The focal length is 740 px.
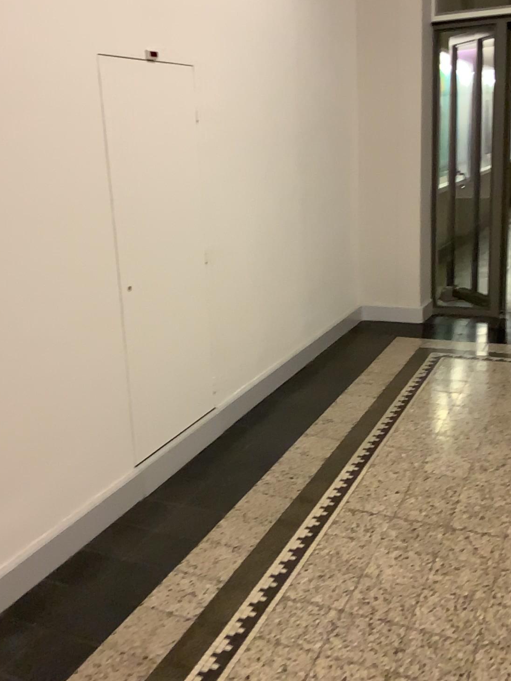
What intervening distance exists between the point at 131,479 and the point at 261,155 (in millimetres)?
1882

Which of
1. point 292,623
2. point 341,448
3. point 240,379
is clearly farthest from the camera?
point 240,379

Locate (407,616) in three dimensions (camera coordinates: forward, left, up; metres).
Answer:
(2.28, -0.46, -0.83)

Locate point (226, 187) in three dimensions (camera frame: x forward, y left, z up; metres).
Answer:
(3.62, 0.14, 0.76)

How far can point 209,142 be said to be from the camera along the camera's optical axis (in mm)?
3423

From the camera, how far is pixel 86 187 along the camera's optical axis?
264cm

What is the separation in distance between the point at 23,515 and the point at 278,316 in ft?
7.05

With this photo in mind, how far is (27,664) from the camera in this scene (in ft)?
7.01

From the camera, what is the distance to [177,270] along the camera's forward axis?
3.26m

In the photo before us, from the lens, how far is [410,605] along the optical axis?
7.63 feet

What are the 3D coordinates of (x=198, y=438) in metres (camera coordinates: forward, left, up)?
(3.48, 0.27, -0.45)

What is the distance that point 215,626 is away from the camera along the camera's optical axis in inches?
89.0

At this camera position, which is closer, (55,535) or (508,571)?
(508,571)

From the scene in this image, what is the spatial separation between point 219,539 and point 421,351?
98.2 inches

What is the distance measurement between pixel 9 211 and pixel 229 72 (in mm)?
1670

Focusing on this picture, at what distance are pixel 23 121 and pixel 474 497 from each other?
2155mm

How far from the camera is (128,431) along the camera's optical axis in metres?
3.03

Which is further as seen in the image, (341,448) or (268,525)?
(341,448)

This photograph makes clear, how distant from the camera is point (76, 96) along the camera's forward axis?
2.53 meters

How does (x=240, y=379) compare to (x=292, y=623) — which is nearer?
(x=292, y=623)

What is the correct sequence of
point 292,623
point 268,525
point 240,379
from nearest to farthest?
point 292,623 < point 268,525 < point 240,379

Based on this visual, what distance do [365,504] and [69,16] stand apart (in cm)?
210

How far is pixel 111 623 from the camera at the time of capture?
7.53 feet
